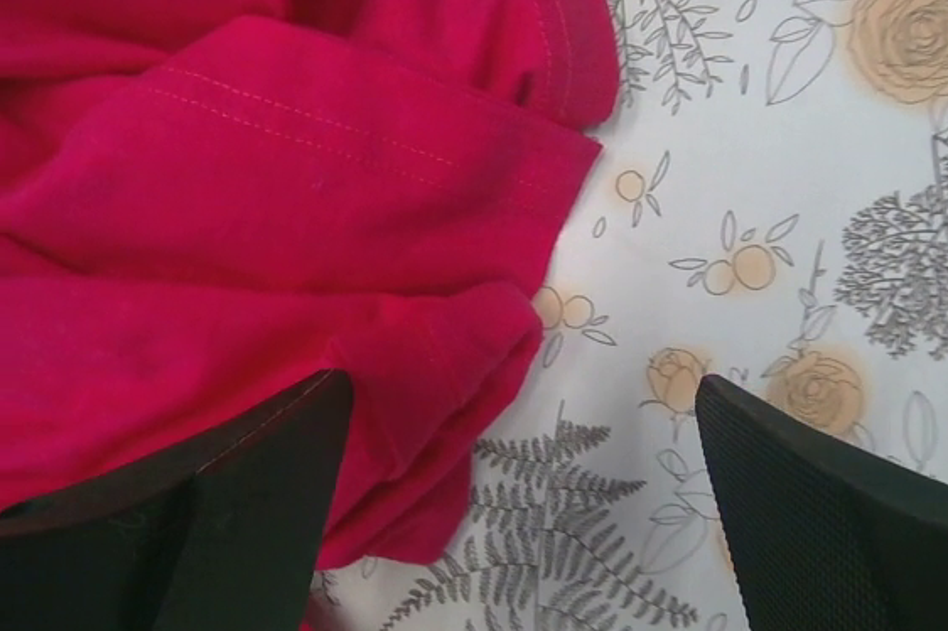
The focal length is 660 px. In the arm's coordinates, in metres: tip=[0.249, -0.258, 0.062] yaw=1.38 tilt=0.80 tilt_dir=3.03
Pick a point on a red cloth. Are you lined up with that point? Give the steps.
Red cloth: pixel (292, 149)
Going straight down, the gripper lands at: (531, 361)
Error right in the image ≈ -0.053 m
Error up in the image ≈ 0.054 m
Image right, in the arm's axes = (cos(yaw), sin(yaw)) = (cos(1.38), sin(1.38)) = (0.190, 0.982)
Image up, in the arm's axes = (-sin(yaw), cos(yaw)) = (-0.982, 0.190)
Move = error right × image right + error up × image up = -0.053 × (0.190, 0.982) + 0.054 × (-0.982, 0.190) = (-0.063, -0.042) m
Goal = tip + move = (0.249, -0.258) + (-0.063, -0.042) = (0.186, -0.300) m
Distance to move = √((-0.063)² + (-0.042)²) = 0.076 m
Lined up (within 0.02 m)? 0.076 ≥ 0.02, so no
